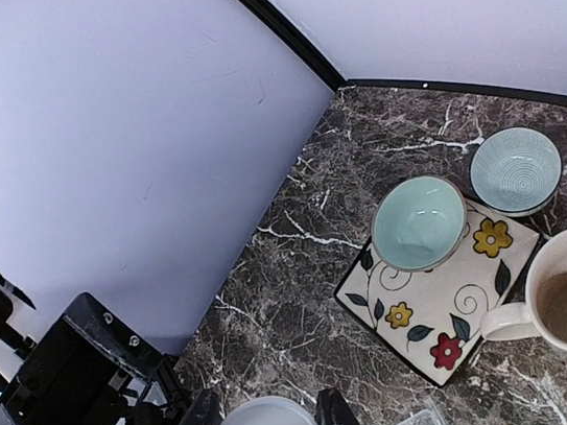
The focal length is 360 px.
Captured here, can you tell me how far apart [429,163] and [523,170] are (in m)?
0.154

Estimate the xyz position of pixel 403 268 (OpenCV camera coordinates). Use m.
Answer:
(0.134, 0.062, 0.380)

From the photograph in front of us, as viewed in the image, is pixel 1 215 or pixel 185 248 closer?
pixel 1 215

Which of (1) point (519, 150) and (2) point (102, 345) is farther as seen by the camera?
(1) point (519, 150)

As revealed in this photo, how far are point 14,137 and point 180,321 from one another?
1.622ft

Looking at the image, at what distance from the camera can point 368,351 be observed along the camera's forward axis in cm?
43.0

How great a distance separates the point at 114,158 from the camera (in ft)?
1.869

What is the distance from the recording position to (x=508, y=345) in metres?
0.316

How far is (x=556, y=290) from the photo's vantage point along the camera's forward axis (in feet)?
0.907

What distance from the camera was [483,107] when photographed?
1.526 ft

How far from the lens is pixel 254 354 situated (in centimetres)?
55.7

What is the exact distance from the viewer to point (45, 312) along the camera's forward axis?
55.1 centimetres

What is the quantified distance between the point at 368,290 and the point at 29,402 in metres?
0.405

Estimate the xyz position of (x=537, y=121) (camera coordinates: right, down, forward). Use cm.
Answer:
(34.6, -12.5, 39.4)

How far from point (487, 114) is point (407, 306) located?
30.1cm

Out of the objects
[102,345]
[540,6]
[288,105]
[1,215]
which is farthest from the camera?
[288,105]

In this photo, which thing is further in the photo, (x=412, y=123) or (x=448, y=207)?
(x=412, y=123)

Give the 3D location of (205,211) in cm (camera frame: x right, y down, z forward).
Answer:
(-15.4, -0.2, 69.3)

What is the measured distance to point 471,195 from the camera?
0.420m

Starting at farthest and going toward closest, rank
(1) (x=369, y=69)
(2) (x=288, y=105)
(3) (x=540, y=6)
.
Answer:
(2) (x=288, y=105) > (1) (x=369, y=69) > (3) (x=540, y=6)

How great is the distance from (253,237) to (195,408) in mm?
623

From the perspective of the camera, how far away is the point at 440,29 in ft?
1.486

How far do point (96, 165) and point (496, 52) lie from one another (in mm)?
658
